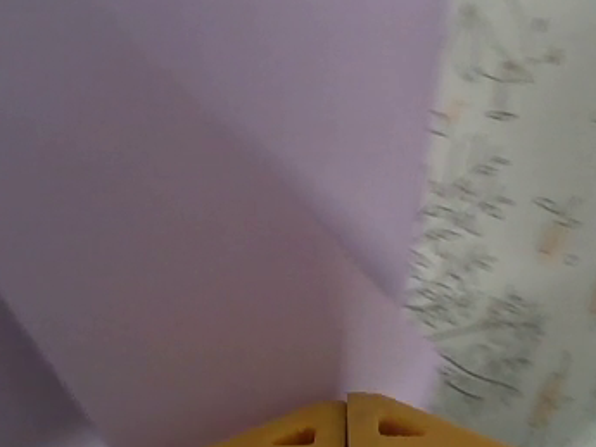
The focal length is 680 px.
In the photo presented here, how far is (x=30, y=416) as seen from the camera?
0.290 ft

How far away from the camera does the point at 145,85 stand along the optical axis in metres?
0.081

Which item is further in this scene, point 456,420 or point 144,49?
point 456,420

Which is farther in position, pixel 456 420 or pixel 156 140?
pixel 456 420

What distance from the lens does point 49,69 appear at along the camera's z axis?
73 mm

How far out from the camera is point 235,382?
4.16 inches

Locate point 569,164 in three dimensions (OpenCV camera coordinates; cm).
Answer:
(6.2, -1.3, 15.1)

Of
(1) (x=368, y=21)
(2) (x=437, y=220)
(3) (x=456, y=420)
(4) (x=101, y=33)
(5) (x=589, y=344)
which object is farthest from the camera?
(5) (x=589, y=344)

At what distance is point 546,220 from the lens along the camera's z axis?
0.152 metres

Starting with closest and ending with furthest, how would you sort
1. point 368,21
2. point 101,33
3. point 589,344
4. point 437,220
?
point 101,33
point 368,21
point 437,220
point 589,344

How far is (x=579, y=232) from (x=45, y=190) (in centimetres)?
13.1

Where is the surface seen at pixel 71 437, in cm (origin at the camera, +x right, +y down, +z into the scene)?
(-3.0, 2.8, 9.3)

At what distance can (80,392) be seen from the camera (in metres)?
0.090

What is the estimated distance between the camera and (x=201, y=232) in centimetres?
9.3

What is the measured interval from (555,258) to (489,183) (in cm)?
4.1

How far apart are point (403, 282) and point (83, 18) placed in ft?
0.249

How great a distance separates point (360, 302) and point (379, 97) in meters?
0.036

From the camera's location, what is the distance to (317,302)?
0.366 feet

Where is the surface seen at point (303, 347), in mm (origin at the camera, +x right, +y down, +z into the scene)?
(1, 20, 112)

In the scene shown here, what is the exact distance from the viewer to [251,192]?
0.096 metres

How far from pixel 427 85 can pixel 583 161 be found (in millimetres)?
62

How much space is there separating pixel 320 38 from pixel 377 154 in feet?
0.077

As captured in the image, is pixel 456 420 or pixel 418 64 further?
pixel 456 420
